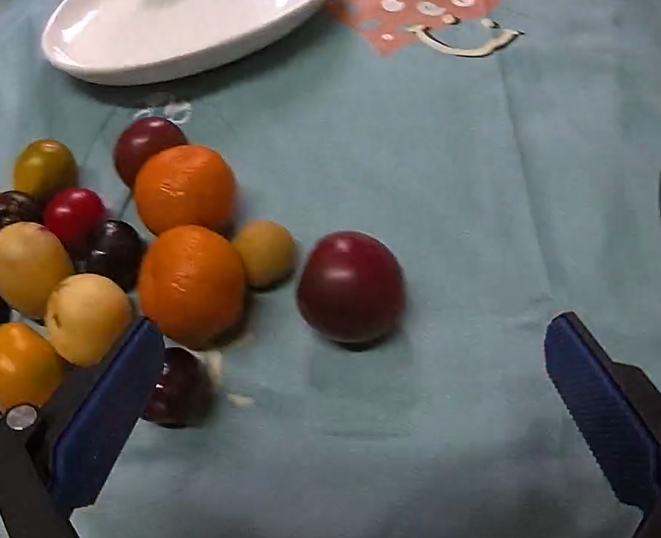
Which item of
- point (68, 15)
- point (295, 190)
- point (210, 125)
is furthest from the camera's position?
point (68, 15)

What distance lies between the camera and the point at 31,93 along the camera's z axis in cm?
29.1

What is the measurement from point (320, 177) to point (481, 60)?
0.137m

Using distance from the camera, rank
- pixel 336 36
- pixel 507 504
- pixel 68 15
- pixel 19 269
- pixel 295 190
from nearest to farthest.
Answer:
pixel 507 504
pixel 19 269
pixel 295 190
pixel 336 36
pixel 68 15

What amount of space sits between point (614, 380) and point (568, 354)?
20mm

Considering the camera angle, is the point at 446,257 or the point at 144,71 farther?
the point at 144,71

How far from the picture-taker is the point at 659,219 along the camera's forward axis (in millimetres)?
179

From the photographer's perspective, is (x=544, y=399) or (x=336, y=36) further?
(x=336, y=36)

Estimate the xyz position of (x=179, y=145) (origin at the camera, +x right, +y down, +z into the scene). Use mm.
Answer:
(-75, -58, 210)

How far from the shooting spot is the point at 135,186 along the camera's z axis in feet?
0.630

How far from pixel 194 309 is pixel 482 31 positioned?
262 millimetres

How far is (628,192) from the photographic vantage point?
0.621 feet

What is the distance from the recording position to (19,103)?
28.6cm

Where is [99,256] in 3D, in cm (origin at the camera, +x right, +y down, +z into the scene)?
(-10.1, -0.2, 18.3)

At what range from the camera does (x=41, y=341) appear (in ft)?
0.518

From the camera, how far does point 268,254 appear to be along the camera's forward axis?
0.182 m

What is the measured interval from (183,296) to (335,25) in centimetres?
23.3

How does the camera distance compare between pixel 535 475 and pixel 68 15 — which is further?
pixel 68 15

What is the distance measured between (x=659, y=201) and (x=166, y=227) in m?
0.231

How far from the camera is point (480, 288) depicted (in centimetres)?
18.0

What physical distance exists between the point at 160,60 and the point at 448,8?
21.3 cm

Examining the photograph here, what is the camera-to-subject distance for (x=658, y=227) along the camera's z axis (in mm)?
177

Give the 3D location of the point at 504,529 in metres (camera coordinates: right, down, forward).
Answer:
(0.056, 0.091, 0.129)
